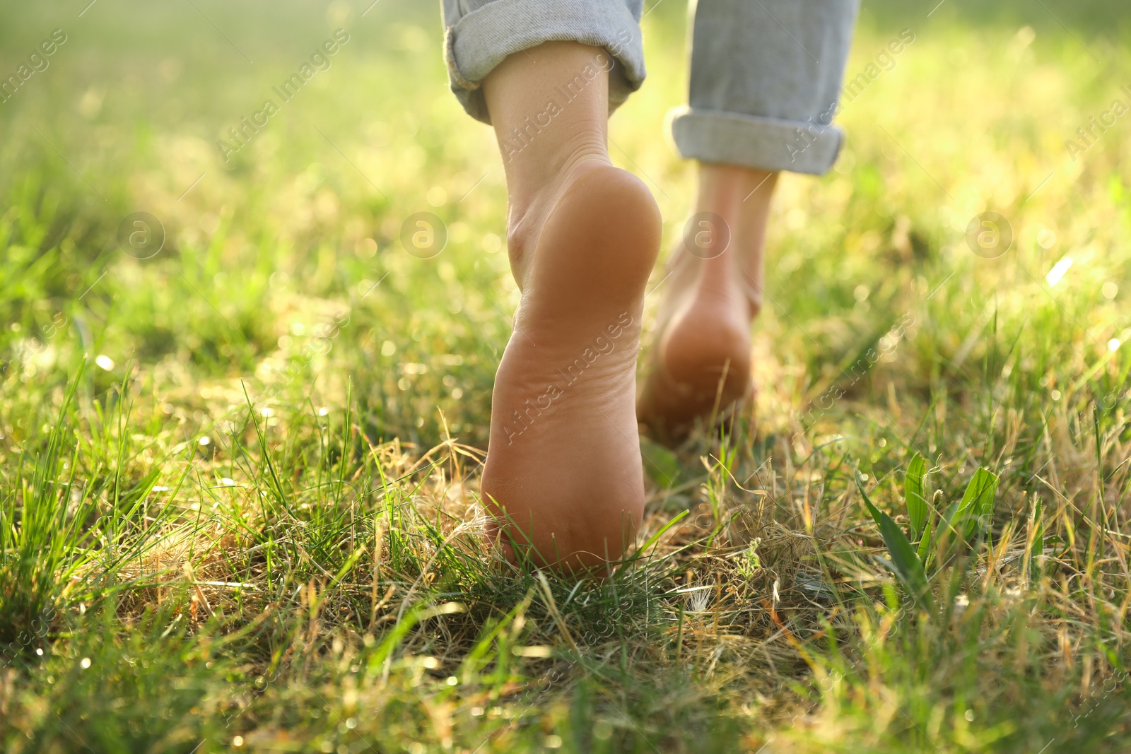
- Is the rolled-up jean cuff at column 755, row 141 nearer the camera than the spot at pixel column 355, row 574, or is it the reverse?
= spot at pixel column 355, row 574
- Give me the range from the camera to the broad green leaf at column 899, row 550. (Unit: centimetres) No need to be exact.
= 56
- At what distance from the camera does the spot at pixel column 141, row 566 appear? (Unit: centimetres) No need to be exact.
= 59
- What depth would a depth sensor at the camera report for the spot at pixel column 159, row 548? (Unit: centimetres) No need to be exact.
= 60
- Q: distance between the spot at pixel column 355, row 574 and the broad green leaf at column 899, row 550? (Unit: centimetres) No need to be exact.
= 27
